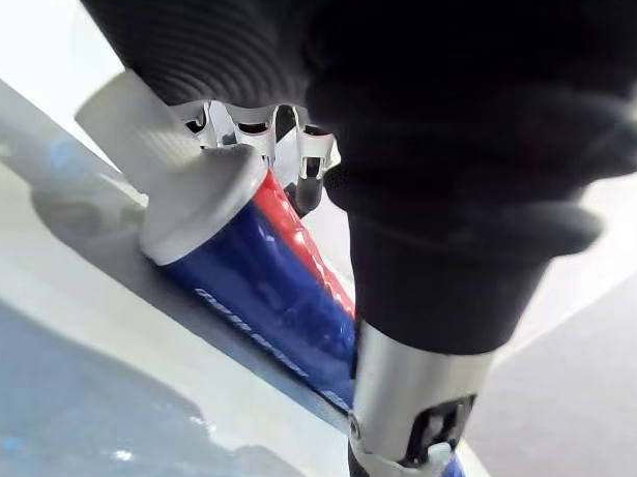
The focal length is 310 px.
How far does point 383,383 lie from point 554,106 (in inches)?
2.05

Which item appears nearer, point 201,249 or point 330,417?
point 201,249

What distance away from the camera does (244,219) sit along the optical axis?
80 millimetres

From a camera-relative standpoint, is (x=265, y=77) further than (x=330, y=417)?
No

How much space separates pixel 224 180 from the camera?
0.075 meters

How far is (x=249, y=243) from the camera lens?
0.267ft

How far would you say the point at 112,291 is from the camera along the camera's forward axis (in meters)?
0.124

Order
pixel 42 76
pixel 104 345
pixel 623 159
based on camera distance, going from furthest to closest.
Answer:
pixel 42 76 > pixel 104 345 > pixel 623 159

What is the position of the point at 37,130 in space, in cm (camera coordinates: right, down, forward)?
(-9.0, -3.4, 10.2)

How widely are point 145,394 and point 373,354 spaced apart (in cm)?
4.8

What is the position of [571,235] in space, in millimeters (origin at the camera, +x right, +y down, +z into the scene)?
(37, 0, 46)

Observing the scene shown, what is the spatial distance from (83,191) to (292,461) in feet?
0.421

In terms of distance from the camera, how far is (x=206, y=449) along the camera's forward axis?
2.78 inches

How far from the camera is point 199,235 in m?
0.074

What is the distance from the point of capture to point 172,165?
76 mm

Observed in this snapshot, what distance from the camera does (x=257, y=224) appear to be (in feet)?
0.268

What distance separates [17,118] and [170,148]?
0.231ft

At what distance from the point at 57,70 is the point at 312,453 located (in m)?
0.183

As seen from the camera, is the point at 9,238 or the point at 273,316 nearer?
the point at 9,238

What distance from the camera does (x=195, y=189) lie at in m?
0.075

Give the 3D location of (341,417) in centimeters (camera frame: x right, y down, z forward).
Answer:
(1.0, 8.1, 13.9)

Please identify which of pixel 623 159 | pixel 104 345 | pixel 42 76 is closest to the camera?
pixel 623 159

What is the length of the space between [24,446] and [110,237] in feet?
0.349
